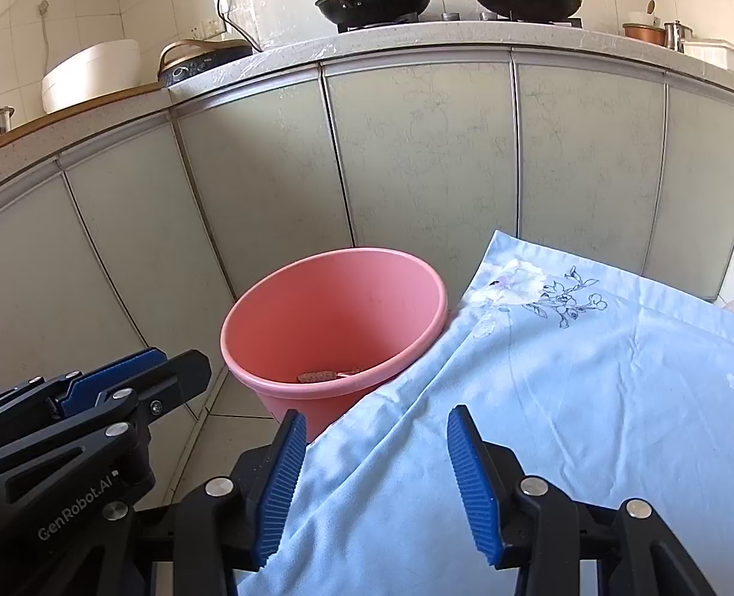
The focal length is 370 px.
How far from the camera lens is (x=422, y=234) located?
0.861 metres

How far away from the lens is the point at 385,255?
425mm

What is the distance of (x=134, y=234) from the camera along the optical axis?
0.626 meters

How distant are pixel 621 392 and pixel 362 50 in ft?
2.350

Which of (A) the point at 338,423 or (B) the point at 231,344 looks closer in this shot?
(A) the point at 338,423

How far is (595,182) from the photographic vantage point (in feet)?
2.347

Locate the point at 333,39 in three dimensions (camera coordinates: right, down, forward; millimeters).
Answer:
(-69, -518, 606)

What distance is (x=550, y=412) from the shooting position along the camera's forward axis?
228 mm

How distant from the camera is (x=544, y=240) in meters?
0.823

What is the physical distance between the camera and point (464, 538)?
17.0 centimetres

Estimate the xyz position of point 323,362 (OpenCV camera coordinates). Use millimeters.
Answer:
(-60, 88, 498)

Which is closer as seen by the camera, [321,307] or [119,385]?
[119,385]

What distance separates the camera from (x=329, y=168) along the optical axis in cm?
79.0

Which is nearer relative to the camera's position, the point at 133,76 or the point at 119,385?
the point at 119,385

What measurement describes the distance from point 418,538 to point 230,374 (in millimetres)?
924

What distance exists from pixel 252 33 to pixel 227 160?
68.7 centimetres

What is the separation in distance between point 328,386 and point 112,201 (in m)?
0.599

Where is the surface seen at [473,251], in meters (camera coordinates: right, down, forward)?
(0.258, -0.116, 0.869)

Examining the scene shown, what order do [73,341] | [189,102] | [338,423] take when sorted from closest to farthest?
[338,423]
[73,341]
[189,102]

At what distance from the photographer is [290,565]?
16.4 centimetres

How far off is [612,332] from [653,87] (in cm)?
72.7

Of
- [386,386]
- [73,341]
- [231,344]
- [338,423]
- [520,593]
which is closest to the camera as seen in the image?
[520,593]

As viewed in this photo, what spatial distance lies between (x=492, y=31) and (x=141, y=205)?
0.785m
